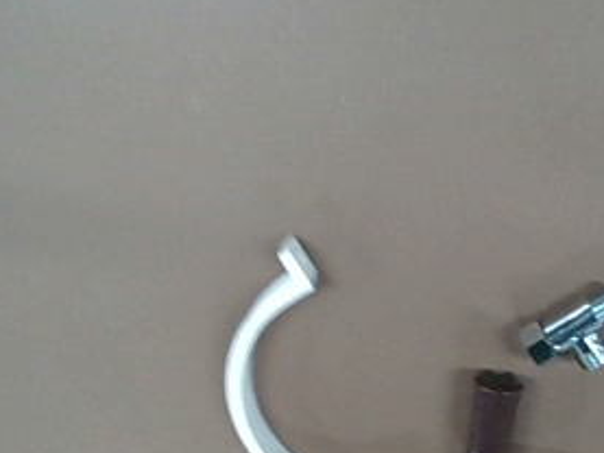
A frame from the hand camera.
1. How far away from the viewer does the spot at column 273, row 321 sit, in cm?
50.9 centimetres
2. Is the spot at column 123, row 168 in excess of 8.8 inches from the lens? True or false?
True
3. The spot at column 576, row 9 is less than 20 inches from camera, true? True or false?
True
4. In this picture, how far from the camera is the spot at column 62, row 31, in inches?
19.4 inches
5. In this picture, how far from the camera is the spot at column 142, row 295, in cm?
52.2 centimetres
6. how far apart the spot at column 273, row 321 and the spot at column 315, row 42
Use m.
0.161 metres
